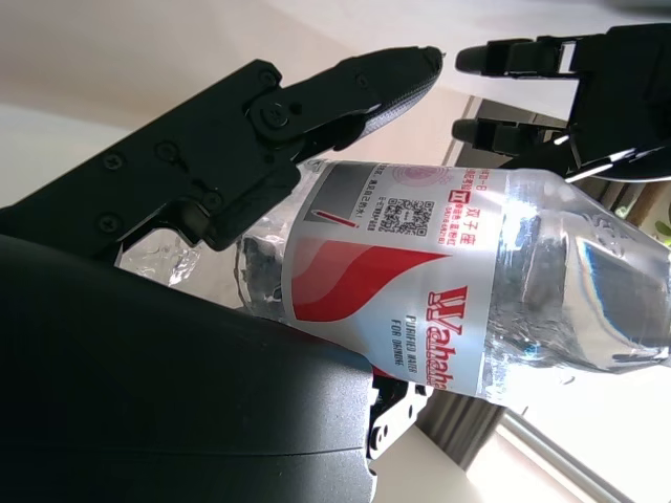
What's the camera's distance to point [596, 46]? In cm, please. Format: JSON
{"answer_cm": 24.9}

Need to know the nearer one: point [631, 104] or point [505, 139]. Format: JSON
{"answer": "point [631, 104]"}

What's the camera's distance to point [601, 149]? In cm, please. Format: JSON
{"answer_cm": 24.3}

